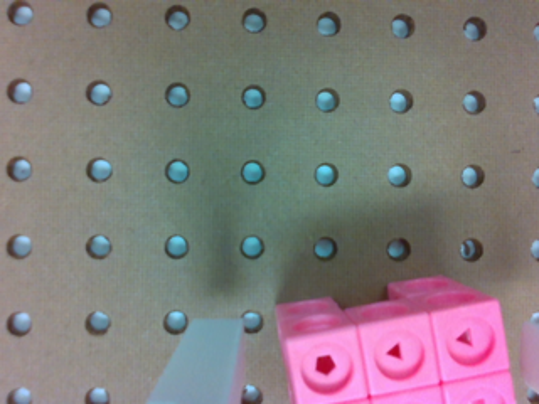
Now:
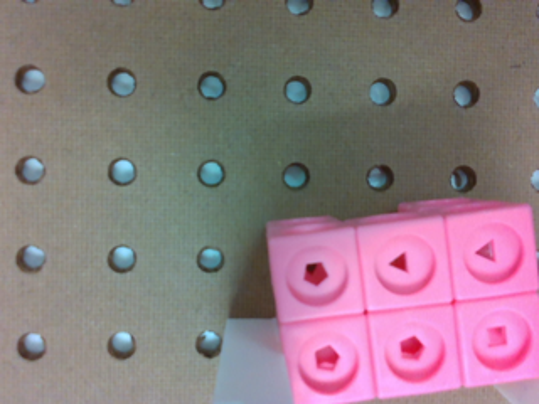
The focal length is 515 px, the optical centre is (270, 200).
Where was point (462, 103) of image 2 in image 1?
[469, 183]
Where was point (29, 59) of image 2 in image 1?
[99, 153]
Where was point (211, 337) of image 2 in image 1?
[251, 390]
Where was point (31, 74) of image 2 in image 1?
[99, 165]
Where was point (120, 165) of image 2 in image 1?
[174, 241]
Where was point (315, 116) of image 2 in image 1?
[342, 197]
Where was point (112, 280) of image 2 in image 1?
[166, 341]
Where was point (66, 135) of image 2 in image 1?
[129, 216]
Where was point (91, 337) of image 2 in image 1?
[149, 391]
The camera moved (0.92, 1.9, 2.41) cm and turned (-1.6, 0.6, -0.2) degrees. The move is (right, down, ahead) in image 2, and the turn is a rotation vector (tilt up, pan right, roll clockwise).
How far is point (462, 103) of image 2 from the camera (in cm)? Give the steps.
Same point in image 1: (469, 183)
Lens distortion: small
With the camera's turn undone = (469, 183) rotated by (1.6, -0.6, 0.2) degrees = (463, 169)
Parallax in y = 169 − 103 = 66 px
Pixels from centre = 169 − 200 = -31 px
Depth = (focal length × move down − pixels from centre × move ahead) ÷ parallax = (515 × 1.9 − (-31) × 2.41) ÷ 66 = (978.5 − (-74.71)) ÷ 66 = 1053.21 ÷ 66 = 16.0 cm
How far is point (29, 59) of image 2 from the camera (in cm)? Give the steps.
Same point in image 1: (99, 153)
Lens distortion: small
With the camera's turn undone = (99, 153) rotated by (1.6, -0.6, 0.2) degrees = (93, 138)
Parallax in y = 138 − 59 = 79 px
Pixels from centre = 138 − 200 = -62 px
Depth = (focal length × move down − pixels from centre × move ahead) ÷ parallax = (515 × 1.9 − (-62) × 2.41) ÷ 79 = (978.5 − (-149.42)) ÷ 79 = 1127.92 ÷ 79 = 14.3 cm
